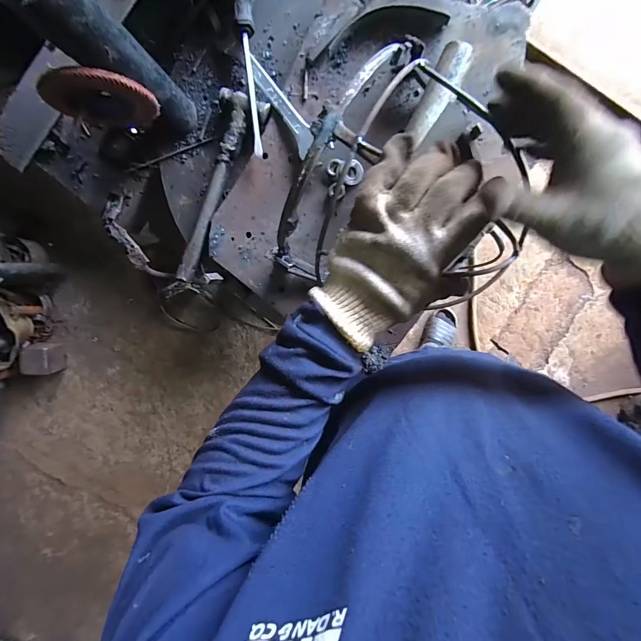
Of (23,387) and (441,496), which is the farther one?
(23,387)

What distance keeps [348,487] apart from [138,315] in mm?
1315

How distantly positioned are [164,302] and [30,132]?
0.95 meters

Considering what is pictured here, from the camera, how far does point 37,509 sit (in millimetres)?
1423

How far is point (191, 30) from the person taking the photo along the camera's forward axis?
41.7cm

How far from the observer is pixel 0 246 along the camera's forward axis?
49.67 inches

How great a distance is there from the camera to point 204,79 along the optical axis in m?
0.43

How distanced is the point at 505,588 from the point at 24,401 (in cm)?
179.7

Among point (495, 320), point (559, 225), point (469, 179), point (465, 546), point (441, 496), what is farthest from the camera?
point (495, 320)

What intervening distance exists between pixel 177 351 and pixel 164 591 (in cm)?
122.2

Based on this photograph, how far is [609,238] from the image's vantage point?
0.23 meters

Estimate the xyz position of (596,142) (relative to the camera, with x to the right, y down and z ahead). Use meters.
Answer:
(0.184, -0.118, 0.228)

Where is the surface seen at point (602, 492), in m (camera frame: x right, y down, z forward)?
(0.153, 0.094, 0.186)

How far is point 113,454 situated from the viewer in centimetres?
135.3

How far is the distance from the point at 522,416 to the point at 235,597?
8.98 inches

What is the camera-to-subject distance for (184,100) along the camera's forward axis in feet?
1.32

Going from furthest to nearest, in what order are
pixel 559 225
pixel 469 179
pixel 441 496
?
1. pixel 469 179
2. pixel 559 225
3. pixel 441 496

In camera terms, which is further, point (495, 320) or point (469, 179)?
point (495, 320)

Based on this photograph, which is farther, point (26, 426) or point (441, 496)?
point (26, 426)

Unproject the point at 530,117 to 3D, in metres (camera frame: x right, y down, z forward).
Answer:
(0.159, -0.153, 0.259)

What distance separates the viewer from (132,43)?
31.1cm

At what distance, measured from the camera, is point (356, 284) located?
0.918 feet

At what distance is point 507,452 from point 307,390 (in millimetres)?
149
